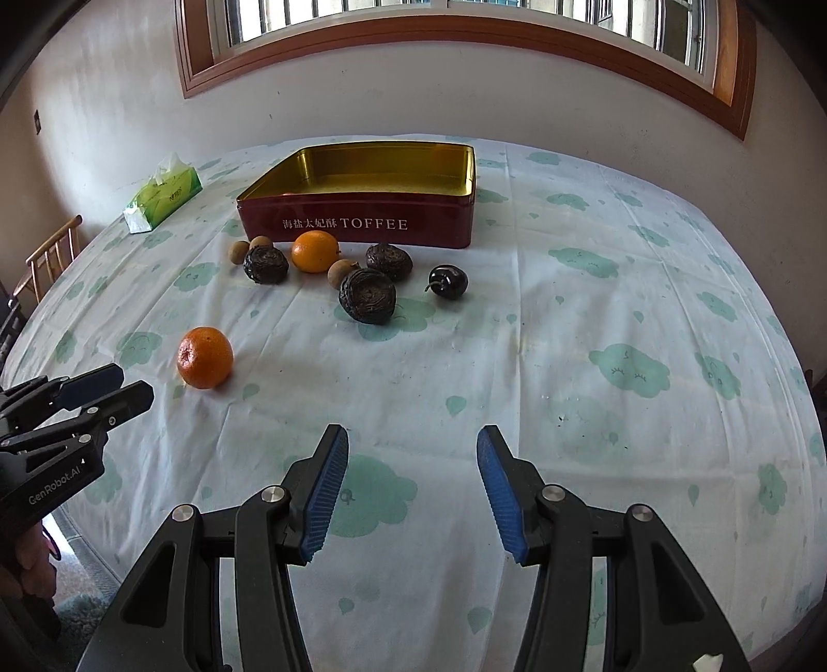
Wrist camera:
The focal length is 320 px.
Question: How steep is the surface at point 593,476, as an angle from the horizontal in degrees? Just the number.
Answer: 0

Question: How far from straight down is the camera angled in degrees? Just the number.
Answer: 40

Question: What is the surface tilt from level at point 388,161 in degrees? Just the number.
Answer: 87

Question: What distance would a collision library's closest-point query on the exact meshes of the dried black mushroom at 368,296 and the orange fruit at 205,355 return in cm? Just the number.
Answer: 7.8

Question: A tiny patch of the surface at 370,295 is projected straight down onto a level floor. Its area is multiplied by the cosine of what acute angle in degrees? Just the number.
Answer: 24

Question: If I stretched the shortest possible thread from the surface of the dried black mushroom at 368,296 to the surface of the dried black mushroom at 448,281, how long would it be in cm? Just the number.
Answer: 2.6

